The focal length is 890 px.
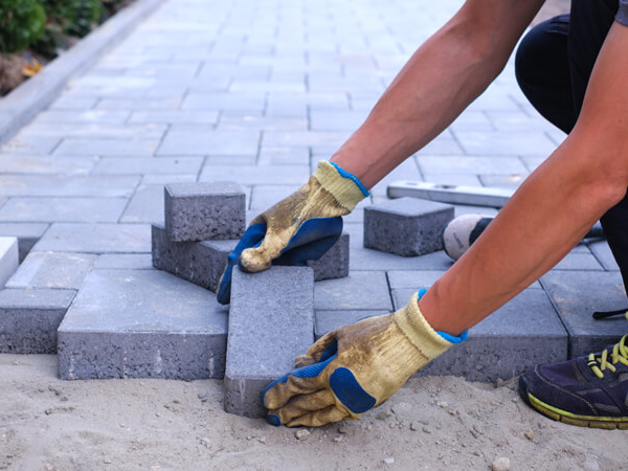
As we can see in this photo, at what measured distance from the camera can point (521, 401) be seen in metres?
2.04

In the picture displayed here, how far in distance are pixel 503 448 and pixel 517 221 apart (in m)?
0.52

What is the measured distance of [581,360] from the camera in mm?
2003

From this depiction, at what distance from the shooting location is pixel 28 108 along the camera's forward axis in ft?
15.0

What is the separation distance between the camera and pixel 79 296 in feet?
7.58

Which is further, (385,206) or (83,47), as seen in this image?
(83,47)

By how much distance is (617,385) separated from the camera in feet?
6.31

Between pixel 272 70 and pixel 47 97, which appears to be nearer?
pixel 47 97

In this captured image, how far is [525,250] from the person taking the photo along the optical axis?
162cm

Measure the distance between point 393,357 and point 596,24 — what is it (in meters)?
0.77

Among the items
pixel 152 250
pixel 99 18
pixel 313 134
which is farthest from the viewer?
pixel 99 18

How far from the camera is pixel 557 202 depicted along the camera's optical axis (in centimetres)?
159

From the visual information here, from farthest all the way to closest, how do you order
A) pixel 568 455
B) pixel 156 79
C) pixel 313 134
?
pixel 156 79 → pixel 313 134 → pixel 568 455

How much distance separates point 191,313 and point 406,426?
630 millimetres

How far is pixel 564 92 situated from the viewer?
2.30m

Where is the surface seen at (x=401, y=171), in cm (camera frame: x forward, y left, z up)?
(380, -37, 27)

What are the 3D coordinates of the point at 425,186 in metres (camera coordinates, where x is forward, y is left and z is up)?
(3.25, -0.41, 0.18)

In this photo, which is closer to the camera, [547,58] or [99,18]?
[547,58]

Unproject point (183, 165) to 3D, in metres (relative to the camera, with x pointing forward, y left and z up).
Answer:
(3.82, 0.55, 0.30)

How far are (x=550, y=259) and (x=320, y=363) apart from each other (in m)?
0.49

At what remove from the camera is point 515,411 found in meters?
1.99

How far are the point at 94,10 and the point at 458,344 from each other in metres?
6.53

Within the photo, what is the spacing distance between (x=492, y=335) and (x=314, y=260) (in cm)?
50
